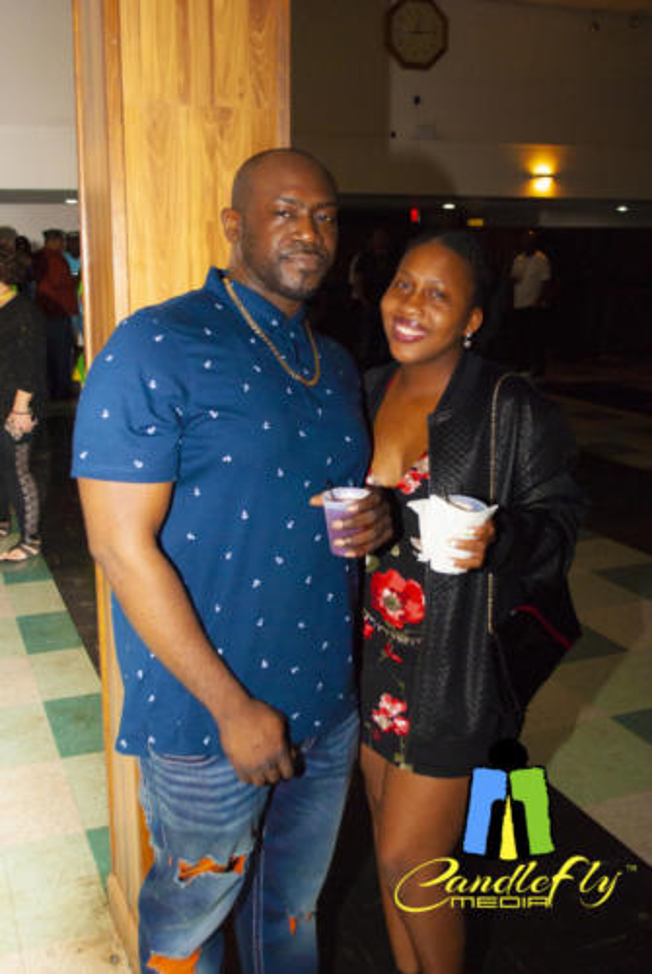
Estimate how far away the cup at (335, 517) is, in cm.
153.0
